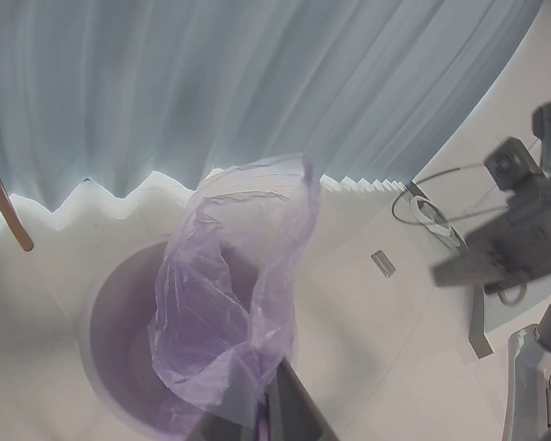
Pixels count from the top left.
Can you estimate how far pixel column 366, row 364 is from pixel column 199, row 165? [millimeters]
Roughly 799 mm.

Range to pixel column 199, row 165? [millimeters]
Its depth is about 668 mm.

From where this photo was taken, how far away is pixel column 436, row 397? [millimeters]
Maybe 548 mm.

